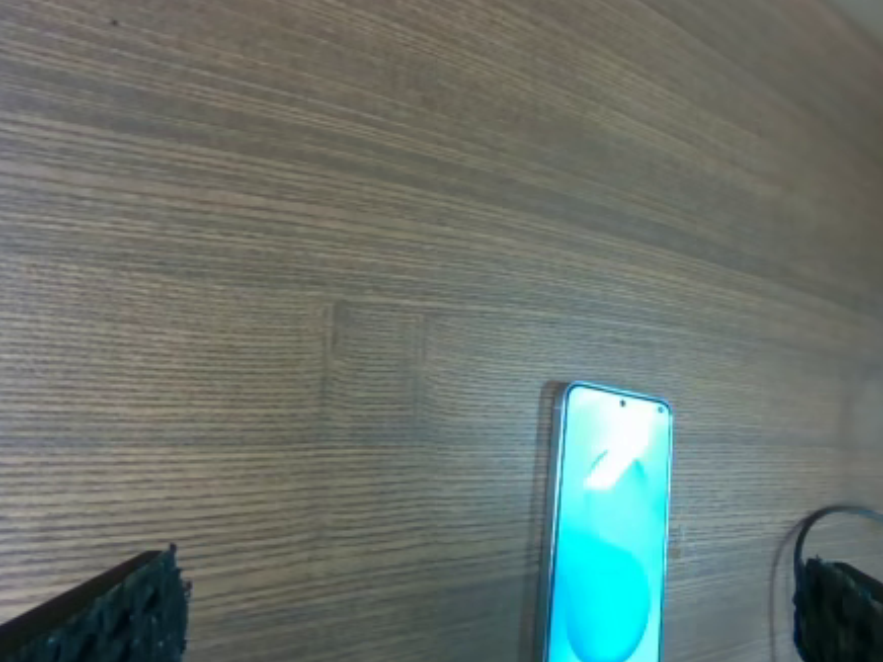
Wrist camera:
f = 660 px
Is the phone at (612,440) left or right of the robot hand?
Right, no doubt.
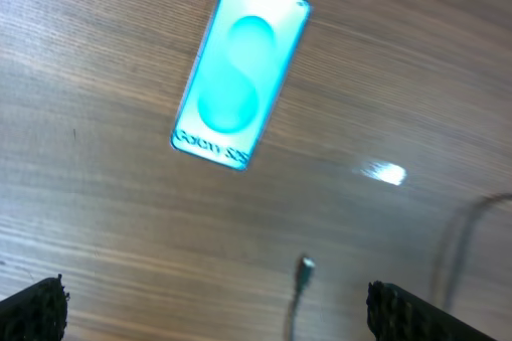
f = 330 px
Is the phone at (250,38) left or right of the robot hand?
Right, no doubt.
